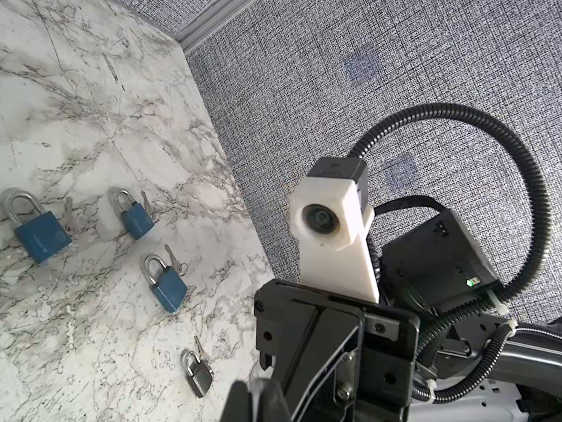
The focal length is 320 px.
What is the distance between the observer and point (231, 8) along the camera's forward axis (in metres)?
0.767

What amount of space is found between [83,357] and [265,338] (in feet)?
0.607

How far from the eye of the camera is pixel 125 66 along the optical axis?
1.676ft

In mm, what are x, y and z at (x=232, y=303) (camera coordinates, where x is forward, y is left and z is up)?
(539, 85, -148)

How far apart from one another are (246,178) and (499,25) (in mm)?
580

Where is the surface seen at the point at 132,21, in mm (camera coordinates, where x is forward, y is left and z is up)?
(587, 284, 335)

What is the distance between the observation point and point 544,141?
654 mm

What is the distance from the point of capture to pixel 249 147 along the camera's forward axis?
0.803 m

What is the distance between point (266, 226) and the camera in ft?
2.661

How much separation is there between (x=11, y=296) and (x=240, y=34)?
725mm

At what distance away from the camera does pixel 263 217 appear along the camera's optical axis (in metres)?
0.812

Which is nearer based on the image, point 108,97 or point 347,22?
point 108,97

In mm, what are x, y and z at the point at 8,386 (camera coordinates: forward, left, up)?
(218, 204, -123)

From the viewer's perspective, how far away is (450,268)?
0.234 meters

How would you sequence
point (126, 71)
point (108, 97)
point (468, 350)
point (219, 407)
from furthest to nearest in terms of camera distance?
1. point (126, 71)
2. point (108, 97)
3. point (219, 407)
4. point (468, 350)

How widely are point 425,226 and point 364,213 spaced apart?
0.283 feet

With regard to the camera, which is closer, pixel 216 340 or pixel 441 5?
pixel 216 340

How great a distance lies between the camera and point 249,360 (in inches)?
20.63

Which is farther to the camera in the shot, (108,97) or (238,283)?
(238,283)

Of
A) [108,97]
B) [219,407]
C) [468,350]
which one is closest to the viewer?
[468,350]

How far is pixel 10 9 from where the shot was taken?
13.52 inches

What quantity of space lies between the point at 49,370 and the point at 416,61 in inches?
30.17

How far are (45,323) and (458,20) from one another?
2.670 feet
